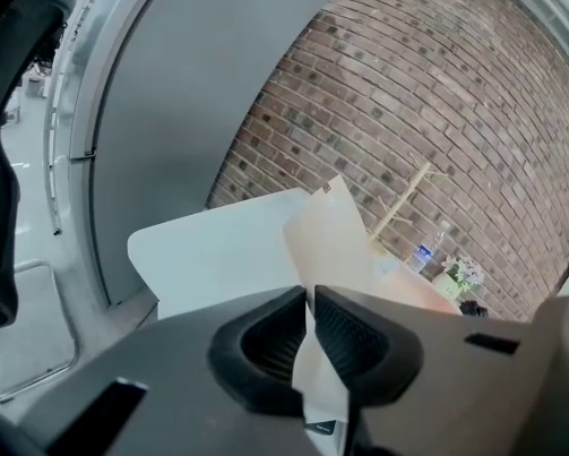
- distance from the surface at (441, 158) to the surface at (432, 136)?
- about 0.093 meters
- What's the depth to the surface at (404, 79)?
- about 0.393 meters
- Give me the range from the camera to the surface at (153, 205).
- about 0.513 meters
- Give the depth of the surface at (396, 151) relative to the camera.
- about 0.499 meters
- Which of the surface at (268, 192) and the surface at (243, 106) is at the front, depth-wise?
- the surface at (243, 106)
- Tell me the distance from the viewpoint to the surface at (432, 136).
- about 0.428 meters
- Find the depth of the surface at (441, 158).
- about 0.442 meters
